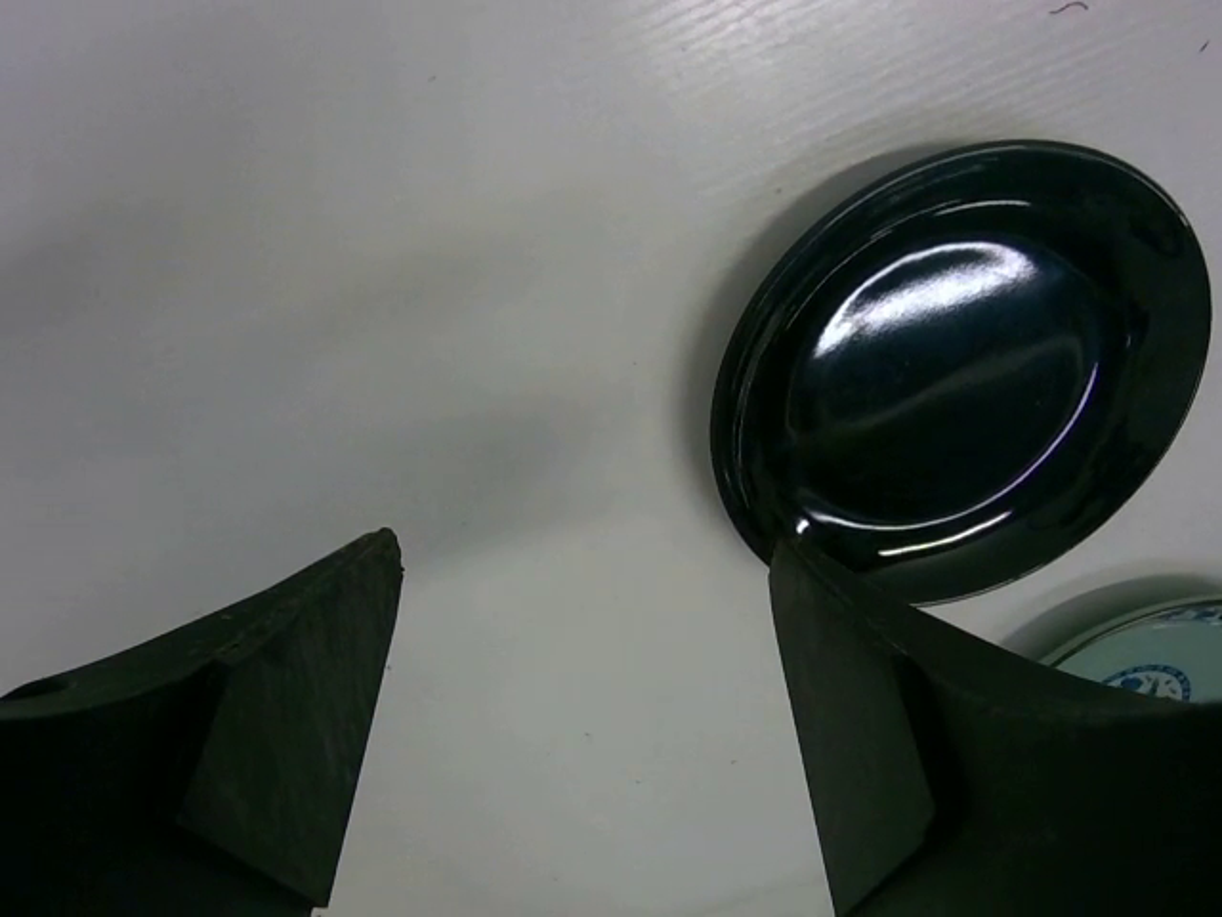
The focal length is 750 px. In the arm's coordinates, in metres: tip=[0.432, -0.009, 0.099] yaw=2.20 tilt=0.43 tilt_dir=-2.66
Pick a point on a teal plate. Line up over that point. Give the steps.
Teal plate: at (1144, 660)
Going straight down, the gripper lands at: (575, 398)
Offset right in the picture ~ 0.228 m
Offset up in the picture ~ -0.127 m
Picture right, in the arm's axes = (cos(yaw), sin(yaw)) = (cos(2.20), sin(2.20)) = (-0.589, 0.808)
Picture up, in the arm's axes = (-sin(yaw), cos(yaw)) = (-0.808, -0.589)
Move = offset right * picture right + offset up * picture up = 0.228 * (-0.589, 0.808) + (-0.127) * (-0.808, -0.589) = (-0.032, 0.259) m
Goal = tip + move = (0.432, -0.009) + (-0.032, 0.259) = (0.400, 0.250) m
Length of the move = sqrt((-0.032)**2 + 0.259**2) = 0.261 m
Lined up before moving (within 0.02 m)? 0.261 >= 0.02, so no
